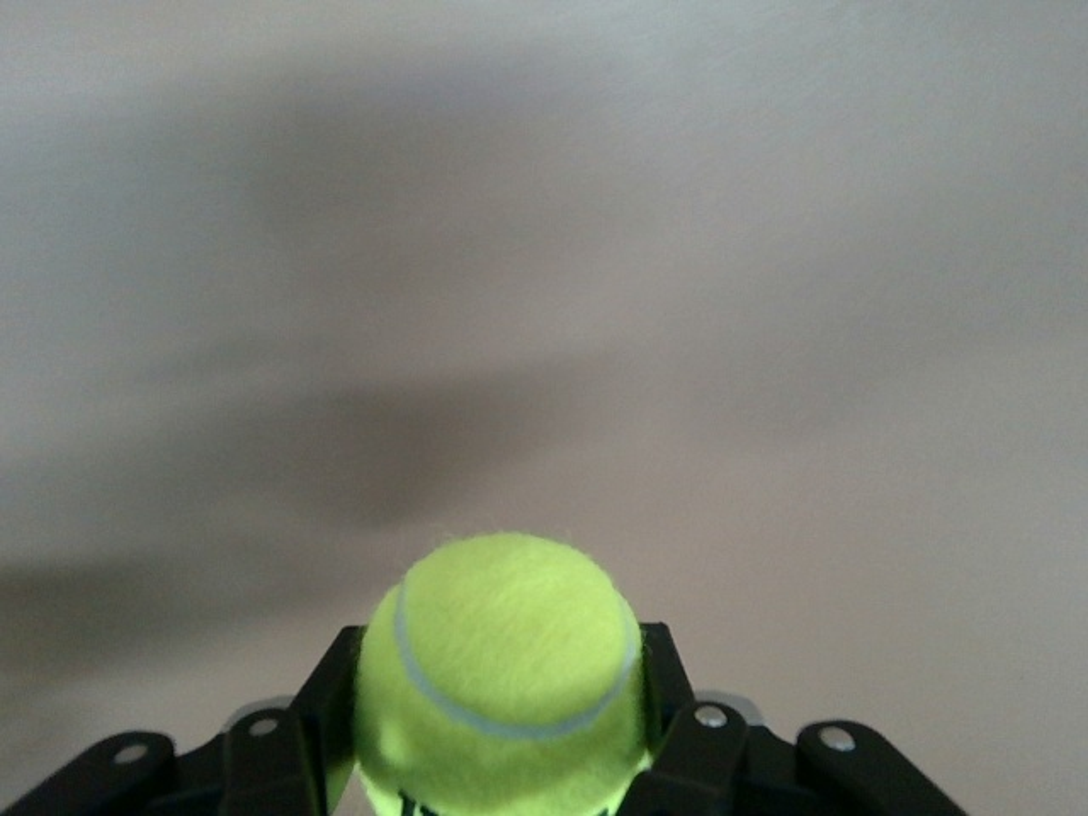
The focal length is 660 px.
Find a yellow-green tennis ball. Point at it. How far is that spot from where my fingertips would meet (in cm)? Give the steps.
Where the fingertips would meet: at (504, 650), depth ~ 16.4 cm
Yellow-green tennis ball: at (500, 675), depth ~ 12.6 cm
Ahead = object depth - fingertip depth = 12.6 - 16.4 = -3.8 cm
Right of the fingertips ~ 0.2 cm
Down from the fingertips ~ -0.9 cm
Total distance = sqrt(ahead**2 + right**2 + down**2) = sqrt((-3.8)**2 + 0.2**2 + (-0.9)**2) = 3.9 cm
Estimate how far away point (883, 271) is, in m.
0.250
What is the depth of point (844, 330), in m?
0.261
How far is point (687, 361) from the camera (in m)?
0.262
